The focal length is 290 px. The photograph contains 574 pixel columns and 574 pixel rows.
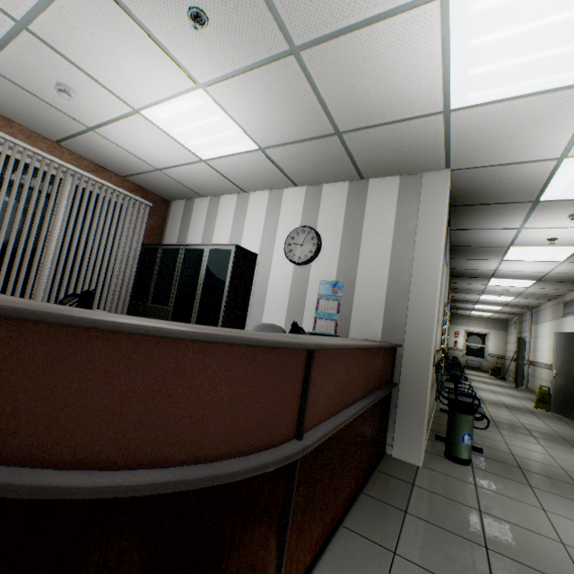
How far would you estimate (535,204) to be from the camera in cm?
382

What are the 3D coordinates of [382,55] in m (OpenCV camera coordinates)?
(0.70, -1.70, 2.10)

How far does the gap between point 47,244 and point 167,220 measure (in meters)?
2.11

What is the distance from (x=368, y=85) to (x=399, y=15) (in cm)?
56

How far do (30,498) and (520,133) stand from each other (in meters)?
3.89

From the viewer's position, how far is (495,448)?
389cm

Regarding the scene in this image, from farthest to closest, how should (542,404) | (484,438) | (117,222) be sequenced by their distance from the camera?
1. (542,404)
2. (117,222)
3. (484,438)

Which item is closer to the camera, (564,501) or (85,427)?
(85,427)

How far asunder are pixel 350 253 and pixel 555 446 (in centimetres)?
448

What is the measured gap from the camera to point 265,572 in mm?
1135

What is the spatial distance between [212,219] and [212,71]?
113 inches

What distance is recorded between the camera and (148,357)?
2.86 feet

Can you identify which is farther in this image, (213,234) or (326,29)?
(213,234)

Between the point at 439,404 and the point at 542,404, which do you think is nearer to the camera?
the point at 439,404

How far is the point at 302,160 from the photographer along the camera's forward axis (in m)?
3.63

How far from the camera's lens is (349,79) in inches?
92.5

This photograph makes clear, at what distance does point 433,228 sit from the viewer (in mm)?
3320

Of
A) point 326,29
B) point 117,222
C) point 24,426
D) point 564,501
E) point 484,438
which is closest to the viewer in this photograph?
point 24,426

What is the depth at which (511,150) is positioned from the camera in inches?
113

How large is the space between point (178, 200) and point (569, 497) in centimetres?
690

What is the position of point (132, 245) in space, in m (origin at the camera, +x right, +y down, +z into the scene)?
(-2.81, -0.76, 5.21)

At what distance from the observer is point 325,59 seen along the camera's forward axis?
221 cm

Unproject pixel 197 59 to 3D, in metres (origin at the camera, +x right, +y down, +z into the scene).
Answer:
(-0.74, -1.89, 2.39)
